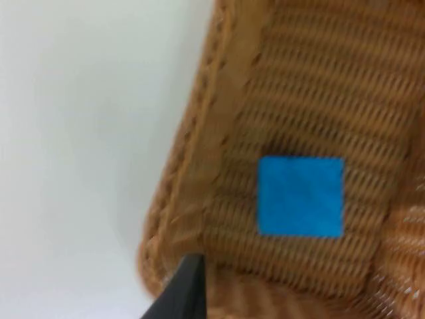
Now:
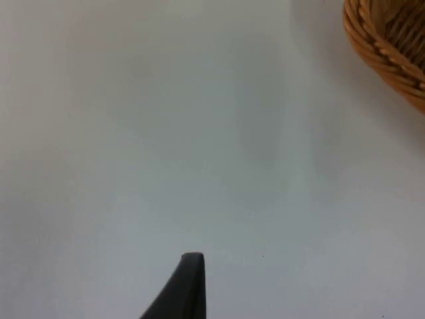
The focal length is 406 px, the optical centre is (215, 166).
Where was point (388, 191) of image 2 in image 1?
out of view
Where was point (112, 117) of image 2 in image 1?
out of view
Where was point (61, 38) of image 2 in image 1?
out of view
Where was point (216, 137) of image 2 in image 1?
out of view
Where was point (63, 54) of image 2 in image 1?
out of view
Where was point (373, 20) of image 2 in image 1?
[167, 269]
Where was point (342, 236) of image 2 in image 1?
out of view
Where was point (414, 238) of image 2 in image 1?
out of view
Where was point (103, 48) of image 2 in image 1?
out of view
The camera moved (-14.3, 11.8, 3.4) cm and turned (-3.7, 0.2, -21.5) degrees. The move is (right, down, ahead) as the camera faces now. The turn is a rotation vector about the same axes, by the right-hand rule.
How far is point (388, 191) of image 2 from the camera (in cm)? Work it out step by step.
In image 1: out of view, so can't triangulate
Estimated depth ≈ 28.9 cm
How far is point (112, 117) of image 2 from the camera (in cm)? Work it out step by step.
In image 1: out of view, so can't triangulate
Estimated depth ≈ 29.5 cm
